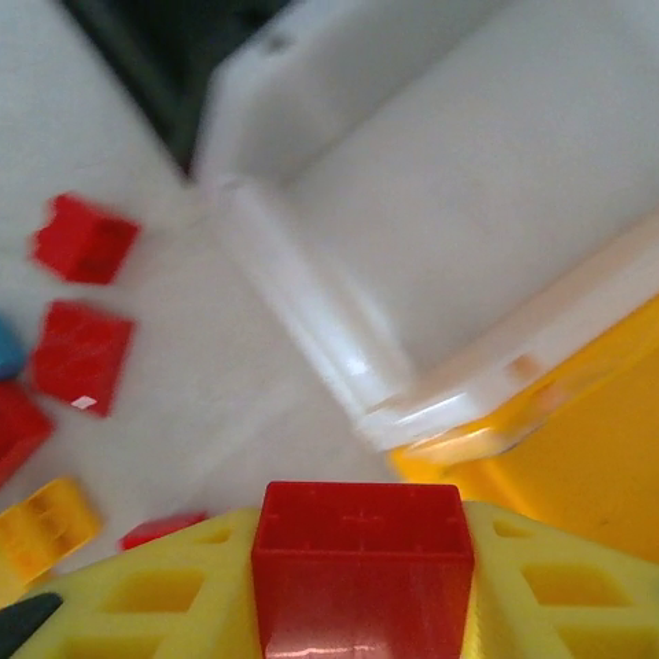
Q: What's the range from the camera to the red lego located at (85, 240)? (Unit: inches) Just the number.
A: 8.3
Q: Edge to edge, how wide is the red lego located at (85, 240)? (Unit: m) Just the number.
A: 0.033
